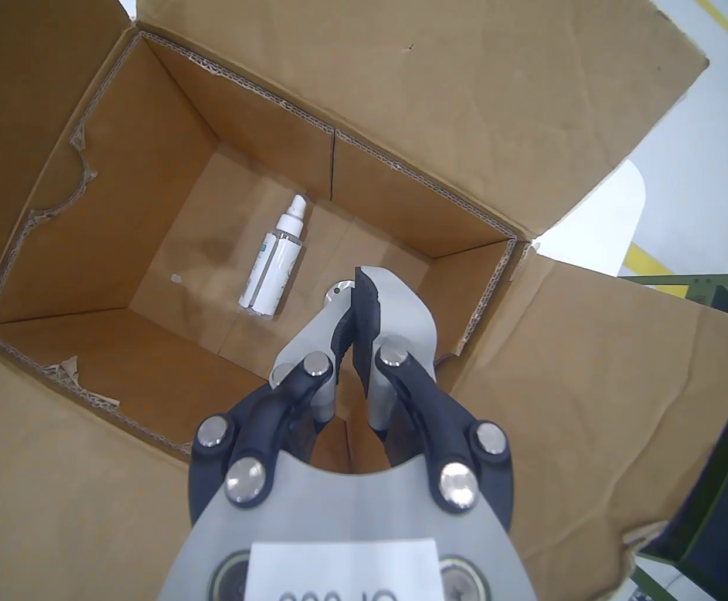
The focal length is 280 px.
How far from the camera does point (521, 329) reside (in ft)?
0.59

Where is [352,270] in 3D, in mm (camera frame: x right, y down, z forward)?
(-17, -34, 335)

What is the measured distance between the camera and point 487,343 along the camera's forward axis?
19.0 centimetres

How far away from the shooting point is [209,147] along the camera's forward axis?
0.29 metres

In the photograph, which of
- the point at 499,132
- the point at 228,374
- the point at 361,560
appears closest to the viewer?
the point at 361,560

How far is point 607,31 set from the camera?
11.0 centimetres

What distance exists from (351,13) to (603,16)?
0.12 m

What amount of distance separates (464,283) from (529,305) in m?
0.06

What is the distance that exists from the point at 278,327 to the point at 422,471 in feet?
0.96

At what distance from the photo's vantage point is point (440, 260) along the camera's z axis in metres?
0.32

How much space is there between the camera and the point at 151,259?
306 mm

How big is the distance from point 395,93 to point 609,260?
0.40m

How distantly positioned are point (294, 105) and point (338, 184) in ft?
0.31

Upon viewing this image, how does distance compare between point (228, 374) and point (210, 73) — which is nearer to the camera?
point (210, 73)

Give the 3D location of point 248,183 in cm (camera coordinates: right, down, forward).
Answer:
(-13.7, -13.5, 31.6)

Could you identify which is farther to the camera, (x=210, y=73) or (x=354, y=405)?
(x=354, y=405)

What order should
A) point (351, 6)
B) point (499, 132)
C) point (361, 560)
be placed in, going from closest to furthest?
point (361, 560) → point (351, 6) → point (499, 132)

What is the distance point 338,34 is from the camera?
5.43 inches

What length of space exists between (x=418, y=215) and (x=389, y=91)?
102 mm

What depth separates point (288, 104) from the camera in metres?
0.17

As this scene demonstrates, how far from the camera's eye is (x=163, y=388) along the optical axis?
8.49 inches

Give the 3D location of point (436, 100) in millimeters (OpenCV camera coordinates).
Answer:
(40, -112, 150)

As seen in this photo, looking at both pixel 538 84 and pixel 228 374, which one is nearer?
pixel 538 84
